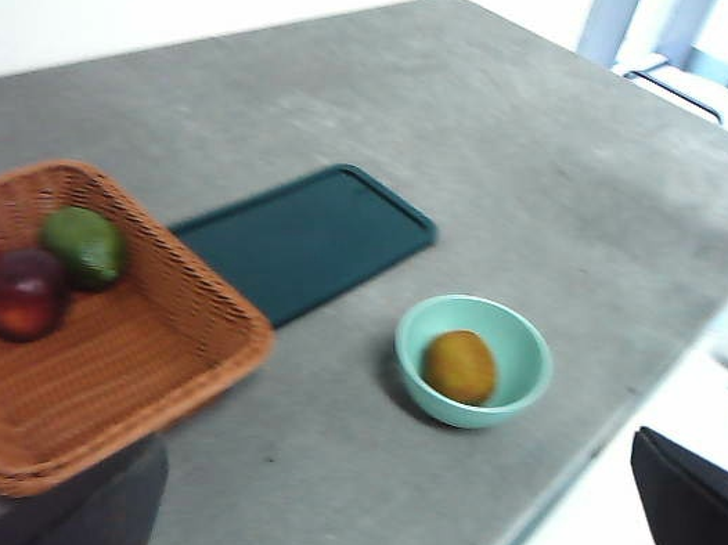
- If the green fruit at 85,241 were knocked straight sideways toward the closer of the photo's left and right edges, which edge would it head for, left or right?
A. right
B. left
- B. left
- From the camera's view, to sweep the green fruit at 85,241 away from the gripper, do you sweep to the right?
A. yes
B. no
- B. no
